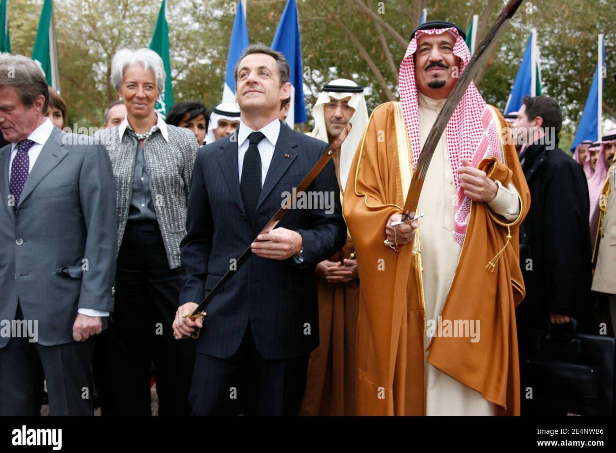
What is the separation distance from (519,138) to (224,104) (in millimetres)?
2701

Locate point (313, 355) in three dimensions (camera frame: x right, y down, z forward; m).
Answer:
(0.03, 0.79, 3.62)

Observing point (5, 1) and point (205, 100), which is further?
point (205, 100)

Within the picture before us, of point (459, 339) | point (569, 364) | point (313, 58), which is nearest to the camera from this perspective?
point (459, 339)

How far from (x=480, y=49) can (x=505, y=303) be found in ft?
4.05

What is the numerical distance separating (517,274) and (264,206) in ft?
4.37

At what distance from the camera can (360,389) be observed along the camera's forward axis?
9.55 ft

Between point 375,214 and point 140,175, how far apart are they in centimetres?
150

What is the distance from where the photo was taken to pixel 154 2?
46.9ft

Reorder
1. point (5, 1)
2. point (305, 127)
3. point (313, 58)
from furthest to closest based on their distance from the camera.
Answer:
1. point (305, 127)
2. point (313, 58)
3. point (5, 1)

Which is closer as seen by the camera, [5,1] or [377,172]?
[377,172]

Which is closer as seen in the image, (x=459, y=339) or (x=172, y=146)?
(x=459, y=339)

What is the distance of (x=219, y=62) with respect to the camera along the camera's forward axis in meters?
13.3

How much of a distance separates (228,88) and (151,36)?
9.26 meters

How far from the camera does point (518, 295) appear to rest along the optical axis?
3.04 meters

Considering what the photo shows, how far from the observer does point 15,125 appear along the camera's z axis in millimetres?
3030

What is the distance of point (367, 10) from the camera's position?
11116 mm

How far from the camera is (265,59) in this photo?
9.45ft

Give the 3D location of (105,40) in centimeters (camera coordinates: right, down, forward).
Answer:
(-492, -452, 1430)

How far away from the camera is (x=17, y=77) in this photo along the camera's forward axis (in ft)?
9.77

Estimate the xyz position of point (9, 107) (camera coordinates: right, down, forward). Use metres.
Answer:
(-1.52, -0.60, 2.99)

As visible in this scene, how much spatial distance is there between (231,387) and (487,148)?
1.70 m

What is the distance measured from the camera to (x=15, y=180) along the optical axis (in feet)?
10.1
